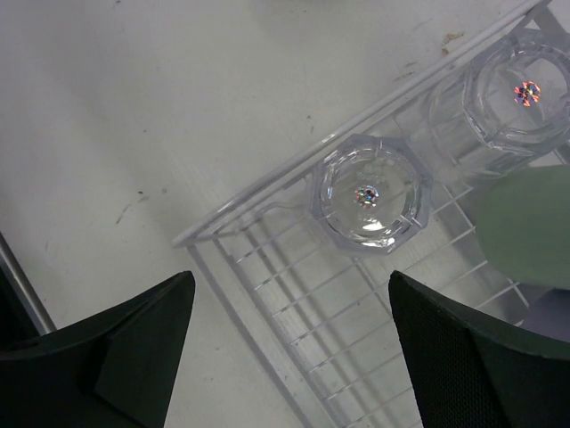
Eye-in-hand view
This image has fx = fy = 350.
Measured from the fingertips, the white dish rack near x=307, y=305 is 18 cm away.
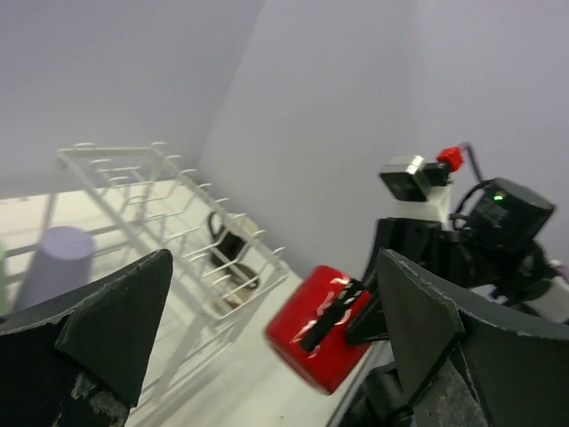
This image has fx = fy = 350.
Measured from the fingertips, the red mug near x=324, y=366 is 17 cm away.
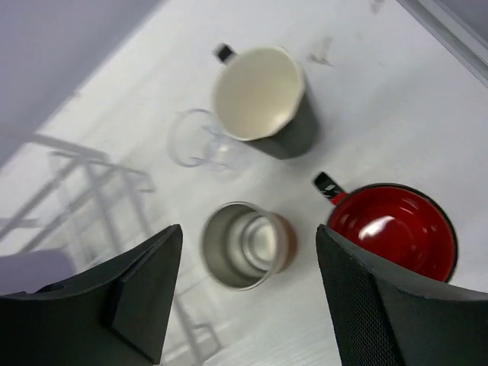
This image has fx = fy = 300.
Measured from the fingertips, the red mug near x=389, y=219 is 15 cm away.
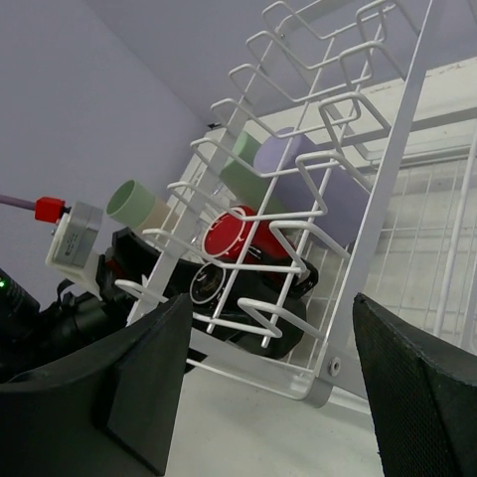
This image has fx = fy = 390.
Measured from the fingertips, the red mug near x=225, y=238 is 30 cm away.
